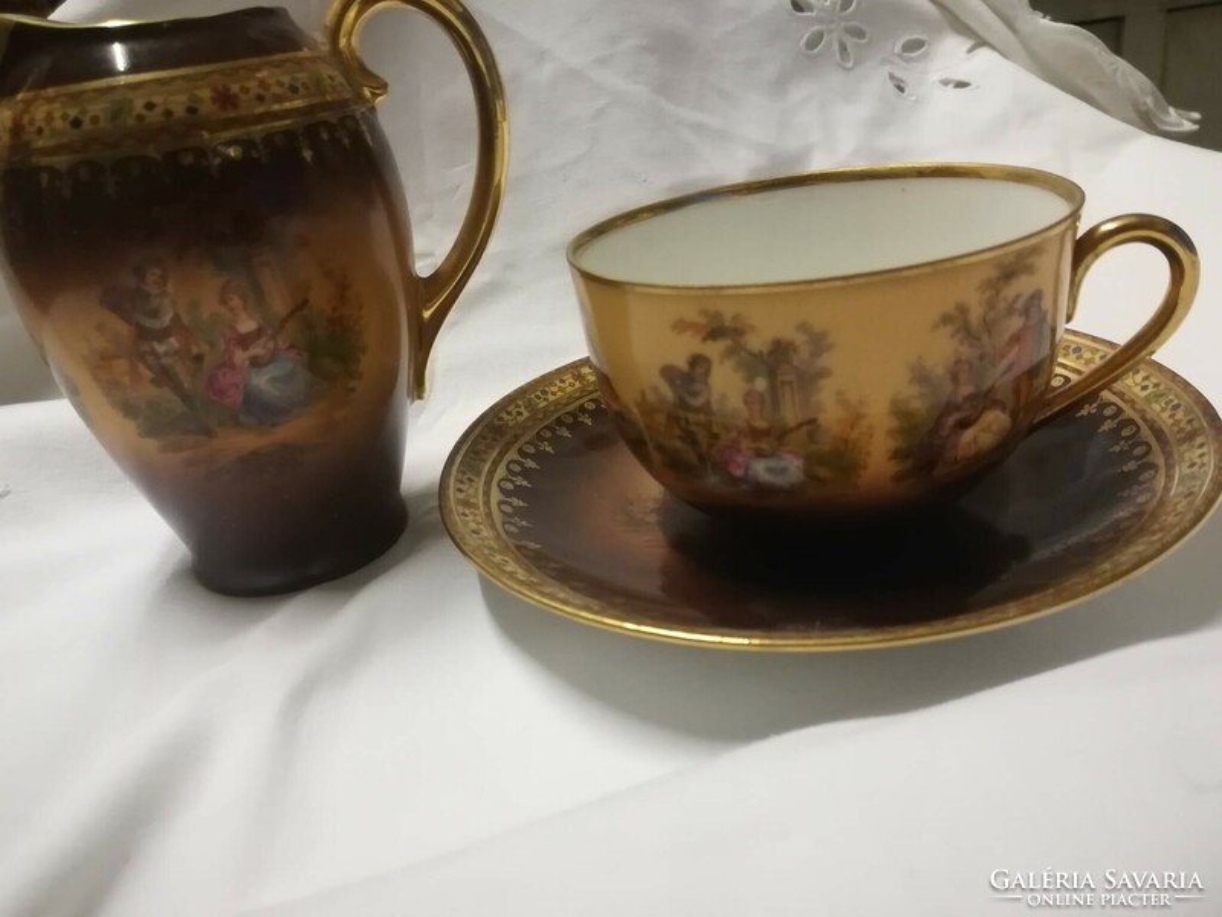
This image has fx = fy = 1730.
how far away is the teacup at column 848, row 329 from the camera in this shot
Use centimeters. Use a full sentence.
The camera sees the teacup at column 848, row 329 at a depth of 30.6 centimeters.
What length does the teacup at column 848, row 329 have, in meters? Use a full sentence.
Measured end to end, the teacup at column 848, row 329 is approximately 0.113 meters.
